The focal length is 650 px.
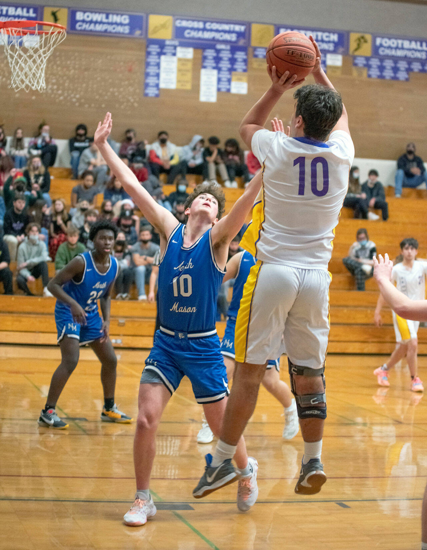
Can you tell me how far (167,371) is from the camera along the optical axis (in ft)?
12.1

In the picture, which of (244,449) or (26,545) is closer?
(26,545)

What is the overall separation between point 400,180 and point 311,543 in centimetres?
1392

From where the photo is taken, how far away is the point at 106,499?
3.96m

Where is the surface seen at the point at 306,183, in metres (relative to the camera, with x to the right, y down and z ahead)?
(0.44, -0.43, 3.06)

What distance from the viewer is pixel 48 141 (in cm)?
1427

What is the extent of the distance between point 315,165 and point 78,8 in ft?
44.8

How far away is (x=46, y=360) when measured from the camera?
30.3 feet

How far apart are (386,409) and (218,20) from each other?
11.5 metres

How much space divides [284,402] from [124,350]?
521cm

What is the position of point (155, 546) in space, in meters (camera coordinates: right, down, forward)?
(-0.29, 1.37, 3.28)

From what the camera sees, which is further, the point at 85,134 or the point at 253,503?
the point at 85,134

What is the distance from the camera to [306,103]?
308cm

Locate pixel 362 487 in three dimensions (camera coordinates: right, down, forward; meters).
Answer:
(1.02, 1.45, 4.42)

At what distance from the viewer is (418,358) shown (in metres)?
11.4

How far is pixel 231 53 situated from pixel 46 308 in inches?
338

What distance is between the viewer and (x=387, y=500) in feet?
13.7

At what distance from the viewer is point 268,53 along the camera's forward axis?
3.31 m

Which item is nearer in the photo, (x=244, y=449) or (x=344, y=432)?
(x=244, y=449)

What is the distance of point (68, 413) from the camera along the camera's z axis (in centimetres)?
627

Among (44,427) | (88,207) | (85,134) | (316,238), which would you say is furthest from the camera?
(85,134)

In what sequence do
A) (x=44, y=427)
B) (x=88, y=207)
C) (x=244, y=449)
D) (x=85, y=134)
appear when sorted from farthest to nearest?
(x=85, y=134), (x=88, y=207), (x=44, y=427), (x=244, y=449)

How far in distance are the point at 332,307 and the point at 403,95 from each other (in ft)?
25.4
